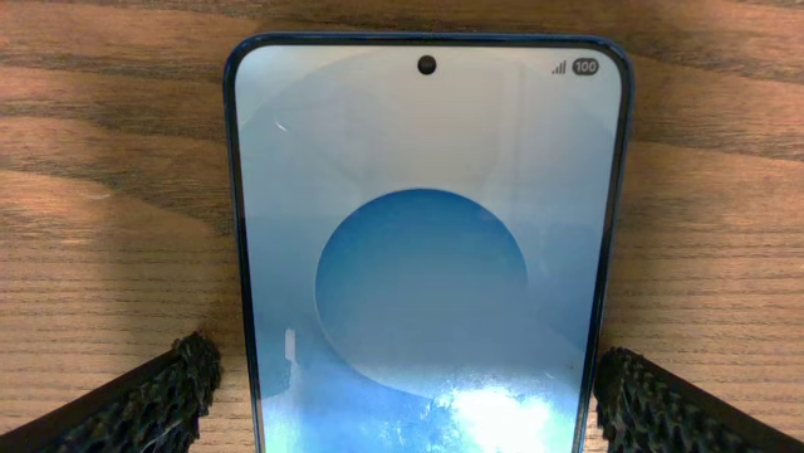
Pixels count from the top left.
For this frame, decide whether the end effector is aligned with the phone near column 421, row 252 to within 50 mm.
Answer:
yes
